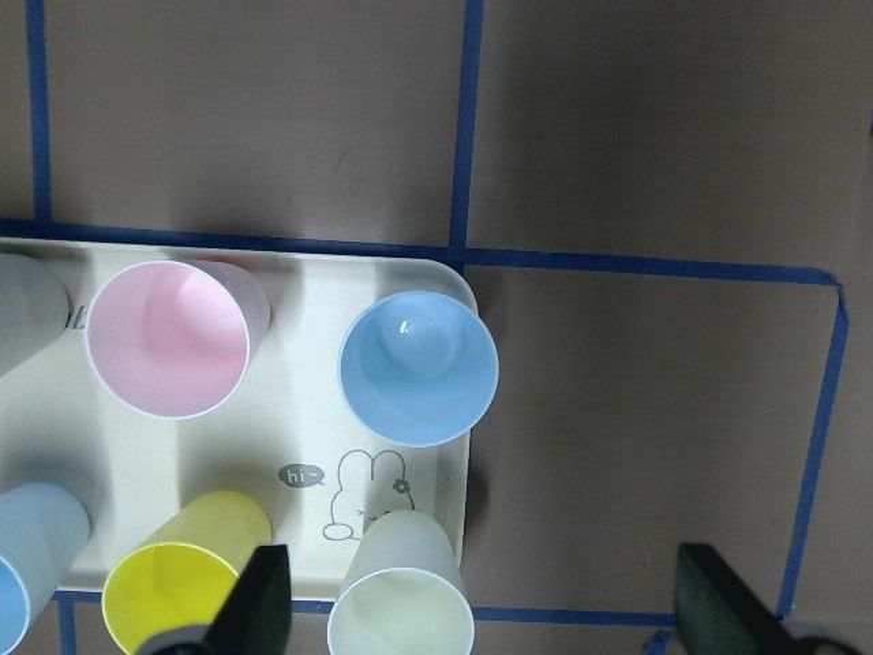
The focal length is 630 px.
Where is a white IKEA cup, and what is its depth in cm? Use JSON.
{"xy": [401, 603], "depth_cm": 40.1}
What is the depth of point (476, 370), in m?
0.34
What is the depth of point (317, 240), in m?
0.37
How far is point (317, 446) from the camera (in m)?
0.40
